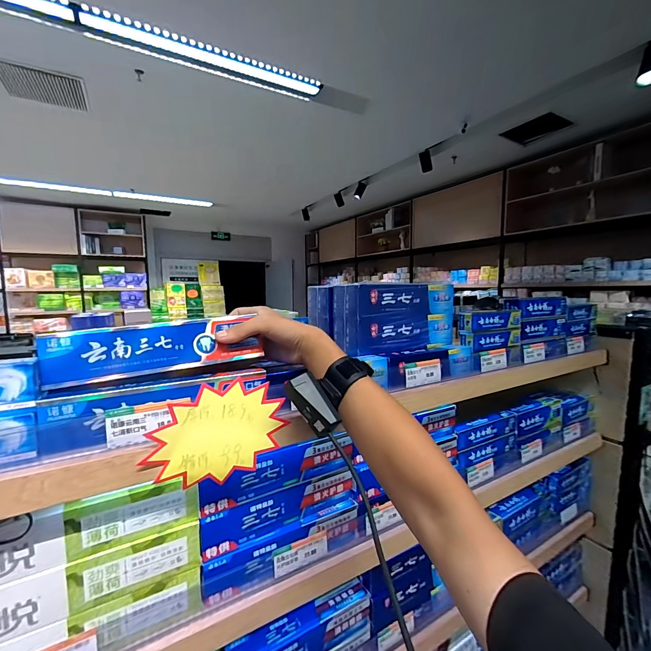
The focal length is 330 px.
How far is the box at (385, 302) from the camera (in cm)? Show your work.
Endpoints: (333, 299), (453, 300)
Actual span ~ 22.2 cm
Span in pixels = sqrt((453 - 333)**2 + (300 - 299)**2) = 120 px
Depth = focal length * actual span / span in pixels = 330 * 22.2 / 120 = 61.0 cm
